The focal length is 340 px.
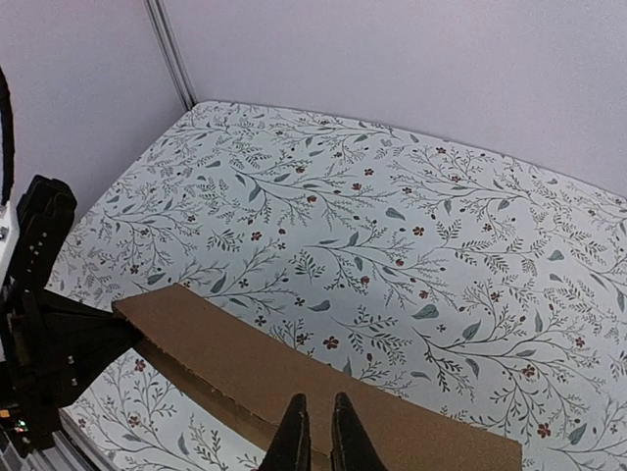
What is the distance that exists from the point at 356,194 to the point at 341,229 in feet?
0.232

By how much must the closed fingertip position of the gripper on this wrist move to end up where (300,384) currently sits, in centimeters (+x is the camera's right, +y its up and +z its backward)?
(-0.9, -2.6, -6.9)

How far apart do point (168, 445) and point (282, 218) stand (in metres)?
0.356

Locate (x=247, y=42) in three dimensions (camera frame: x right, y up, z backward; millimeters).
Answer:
(-140, 396, -609)

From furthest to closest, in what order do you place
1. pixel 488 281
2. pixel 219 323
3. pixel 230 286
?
pixel 230 286 → pixel 488 281 → pixel 219 323

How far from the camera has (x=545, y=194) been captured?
471 mm

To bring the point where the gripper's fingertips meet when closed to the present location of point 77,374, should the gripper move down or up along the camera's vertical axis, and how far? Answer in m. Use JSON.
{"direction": "down", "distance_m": 0.030}

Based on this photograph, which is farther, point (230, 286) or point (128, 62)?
point (128, 62)

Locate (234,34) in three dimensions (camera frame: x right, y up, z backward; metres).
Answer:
(-0.168, 0.415, -0.602)

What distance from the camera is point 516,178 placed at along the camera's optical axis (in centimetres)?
50.0

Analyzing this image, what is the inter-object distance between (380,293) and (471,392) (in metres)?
0.166

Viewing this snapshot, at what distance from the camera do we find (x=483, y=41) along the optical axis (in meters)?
0.409

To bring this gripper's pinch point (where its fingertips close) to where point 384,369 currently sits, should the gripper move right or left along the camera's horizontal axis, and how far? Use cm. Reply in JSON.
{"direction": "right", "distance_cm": 7.7}

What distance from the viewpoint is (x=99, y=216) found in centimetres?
57.3

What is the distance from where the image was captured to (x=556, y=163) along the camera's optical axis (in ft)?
1.603

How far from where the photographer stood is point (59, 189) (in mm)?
125

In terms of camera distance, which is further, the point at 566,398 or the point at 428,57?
the point at 428,57

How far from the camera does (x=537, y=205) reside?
0.460m

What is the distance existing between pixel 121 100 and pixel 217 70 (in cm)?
23.4

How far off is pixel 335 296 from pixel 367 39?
0.425 m

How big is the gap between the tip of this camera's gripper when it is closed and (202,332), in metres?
0.122

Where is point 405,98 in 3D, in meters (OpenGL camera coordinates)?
(0.165, 0.246, -0.561)

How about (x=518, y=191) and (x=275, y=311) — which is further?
(x=518, y=191)

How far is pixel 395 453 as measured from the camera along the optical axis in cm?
12.4

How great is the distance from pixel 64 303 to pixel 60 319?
0.076 ft

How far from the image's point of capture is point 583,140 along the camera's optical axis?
428 mm

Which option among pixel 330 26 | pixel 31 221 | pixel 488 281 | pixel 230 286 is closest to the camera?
pixel 31 221
